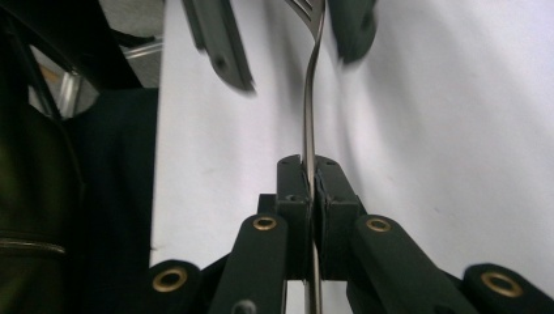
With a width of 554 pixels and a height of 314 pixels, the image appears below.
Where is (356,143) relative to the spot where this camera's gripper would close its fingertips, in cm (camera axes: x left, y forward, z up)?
(-3.0, 2.6, 1.3)

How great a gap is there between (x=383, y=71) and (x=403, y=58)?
1.4 cm

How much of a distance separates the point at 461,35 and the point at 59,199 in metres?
0.293

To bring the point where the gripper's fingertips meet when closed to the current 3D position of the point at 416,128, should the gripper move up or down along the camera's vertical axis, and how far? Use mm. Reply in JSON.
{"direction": "up", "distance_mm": 20}

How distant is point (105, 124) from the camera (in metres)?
0.272

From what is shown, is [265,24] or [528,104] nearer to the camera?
[528,104]

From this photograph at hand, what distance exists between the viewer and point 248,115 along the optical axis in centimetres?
15.7

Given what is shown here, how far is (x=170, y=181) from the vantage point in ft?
0.487

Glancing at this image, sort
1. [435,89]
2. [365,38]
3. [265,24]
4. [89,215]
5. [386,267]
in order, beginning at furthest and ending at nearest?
[89,215] → [265,24] → [435,89] → [365,38] → [386,267]

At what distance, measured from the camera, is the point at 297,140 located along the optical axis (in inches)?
5.66

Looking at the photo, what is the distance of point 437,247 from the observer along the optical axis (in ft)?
0.372

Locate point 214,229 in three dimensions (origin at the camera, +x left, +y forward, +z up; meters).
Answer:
(0.029, 0.133, -0.034)

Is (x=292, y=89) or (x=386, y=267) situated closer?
(x=386, y=267)

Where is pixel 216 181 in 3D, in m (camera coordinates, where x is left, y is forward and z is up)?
(0.031, 0.143, -0.012)

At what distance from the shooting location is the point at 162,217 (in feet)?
0.461

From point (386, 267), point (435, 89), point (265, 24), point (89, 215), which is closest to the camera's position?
point (386, 267)

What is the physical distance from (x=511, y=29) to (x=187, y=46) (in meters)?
0.188

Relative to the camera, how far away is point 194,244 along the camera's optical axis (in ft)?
0.433

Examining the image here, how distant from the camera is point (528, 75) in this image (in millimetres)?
137

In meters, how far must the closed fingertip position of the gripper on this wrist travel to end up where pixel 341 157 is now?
0.034

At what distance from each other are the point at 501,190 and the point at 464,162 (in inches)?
0.67

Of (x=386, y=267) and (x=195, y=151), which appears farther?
(x=195, y=151)

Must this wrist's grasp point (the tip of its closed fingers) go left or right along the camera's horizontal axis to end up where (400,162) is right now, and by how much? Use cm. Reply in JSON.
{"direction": "right", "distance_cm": 4.8}

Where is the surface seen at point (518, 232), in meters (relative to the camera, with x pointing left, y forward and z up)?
(-0.094, 0.110, -0.029)

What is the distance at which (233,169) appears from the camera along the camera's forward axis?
144 mm

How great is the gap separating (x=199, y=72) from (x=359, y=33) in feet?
0.395

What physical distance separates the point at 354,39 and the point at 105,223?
0.242 meters
